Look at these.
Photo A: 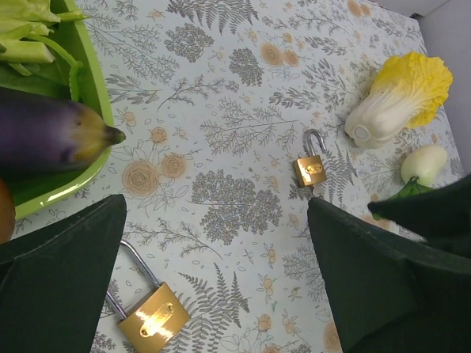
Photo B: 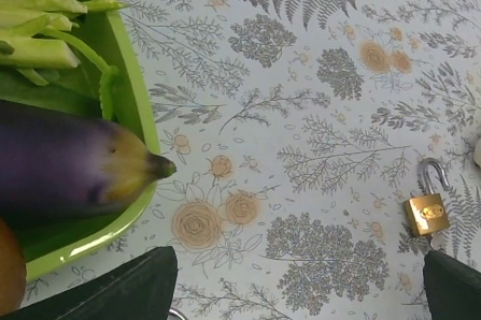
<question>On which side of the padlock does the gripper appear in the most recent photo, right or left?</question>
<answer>left</answer>
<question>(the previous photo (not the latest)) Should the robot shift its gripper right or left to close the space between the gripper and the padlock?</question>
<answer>right</answer>
